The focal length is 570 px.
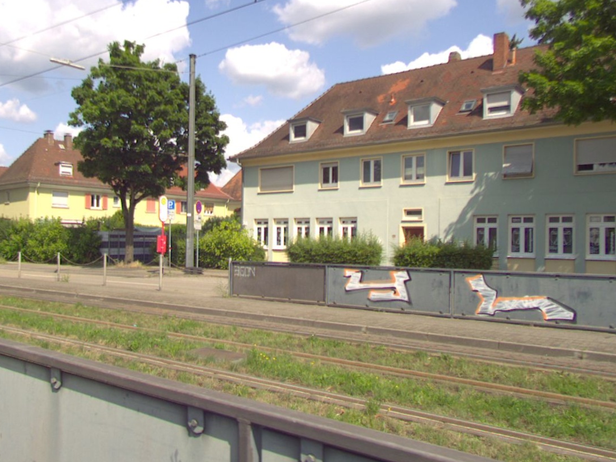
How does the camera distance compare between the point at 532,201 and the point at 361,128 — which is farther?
the point at 361,128

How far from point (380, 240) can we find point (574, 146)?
29.3ft

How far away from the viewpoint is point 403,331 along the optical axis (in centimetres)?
965

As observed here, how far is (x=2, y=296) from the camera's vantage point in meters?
15.7

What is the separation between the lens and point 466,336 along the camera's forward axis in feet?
30.5

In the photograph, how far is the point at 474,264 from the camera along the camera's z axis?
902 inches

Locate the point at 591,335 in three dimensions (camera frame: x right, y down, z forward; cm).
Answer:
(428, 155, 956)

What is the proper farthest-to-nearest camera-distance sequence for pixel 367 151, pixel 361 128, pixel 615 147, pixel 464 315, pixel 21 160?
pixel 21 160, pixel 361 128, pixel 367 151, pixel 615 147, pixel 464 315

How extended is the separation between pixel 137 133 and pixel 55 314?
15.9m

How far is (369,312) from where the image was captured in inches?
457

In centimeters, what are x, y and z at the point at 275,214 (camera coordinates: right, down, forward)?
(-193, -88, 3219)

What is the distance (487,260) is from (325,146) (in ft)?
37.1

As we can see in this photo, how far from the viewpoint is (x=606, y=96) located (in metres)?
18.7

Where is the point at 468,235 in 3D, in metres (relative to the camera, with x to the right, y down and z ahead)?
(6.90, 0.20, 26.49)

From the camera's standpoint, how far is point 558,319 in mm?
9913

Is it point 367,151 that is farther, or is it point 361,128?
point 361,128

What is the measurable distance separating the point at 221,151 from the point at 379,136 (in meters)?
8.12

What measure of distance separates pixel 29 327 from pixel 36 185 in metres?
41.5

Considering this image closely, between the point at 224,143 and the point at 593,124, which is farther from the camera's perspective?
the point at 224,143

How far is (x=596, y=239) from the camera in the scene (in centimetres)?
2422

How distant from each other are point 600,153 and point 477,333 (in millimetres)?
17390

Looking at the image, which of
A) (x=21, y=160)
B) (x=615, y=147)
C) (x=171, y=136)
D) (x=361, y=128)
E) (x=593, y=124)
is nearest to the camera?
(x=593, y=124)

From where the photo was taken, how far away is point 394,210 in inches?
1117
